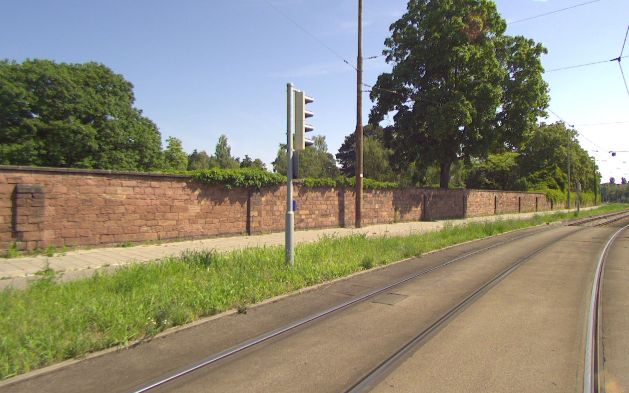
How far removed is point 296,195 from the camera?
16970 millimetres

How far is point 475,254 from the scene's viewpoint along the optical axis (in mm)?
11009

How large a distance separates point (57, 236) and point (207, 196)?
4440mm

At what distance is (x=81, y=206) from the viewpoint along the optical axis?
11.1 meters

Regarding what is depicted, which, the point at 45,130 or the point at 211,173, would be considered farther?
the point at 45,130

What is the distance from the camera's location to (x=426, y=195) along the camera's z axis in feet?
83.3

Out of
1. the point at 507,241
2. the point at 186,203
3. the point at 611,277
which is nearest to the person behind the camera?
the point at 611,277

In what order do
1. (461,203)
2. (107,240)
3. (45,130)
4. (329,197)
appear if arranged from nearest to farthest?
(107,240) < (329,197) < (461,203) < (45,130)

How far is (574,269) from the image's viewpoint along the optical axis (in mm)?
8709

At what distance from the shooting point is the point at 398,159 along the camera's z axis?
99.8 feet

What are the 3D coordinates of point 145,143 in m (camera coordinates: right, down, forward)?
(-20.02, -6.05, 50.48)

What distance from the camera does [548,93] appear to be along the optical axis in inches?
1159

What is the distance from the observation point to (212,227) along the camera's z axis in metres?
14.0

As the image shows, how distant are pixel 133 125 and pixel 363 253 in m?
48.2

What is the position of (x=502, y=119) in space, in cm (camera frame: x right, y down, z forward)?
(1288, -505, 2819)

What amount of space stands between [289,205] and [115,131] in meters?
36.5

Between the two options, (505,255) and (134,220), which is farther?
(134,220)

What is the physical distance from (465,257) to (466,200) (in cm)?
2108

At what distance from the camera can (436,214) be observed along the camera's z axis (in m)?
26.5

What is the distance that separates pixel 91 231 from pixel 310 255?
20.1 ft

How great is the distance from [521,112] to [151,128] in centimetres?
4251

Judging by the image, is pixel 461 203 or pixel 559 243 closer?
pixel 559 243

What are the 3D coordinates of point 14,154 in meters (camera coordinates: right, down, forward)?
(-28.88, -3.88, 41.35)
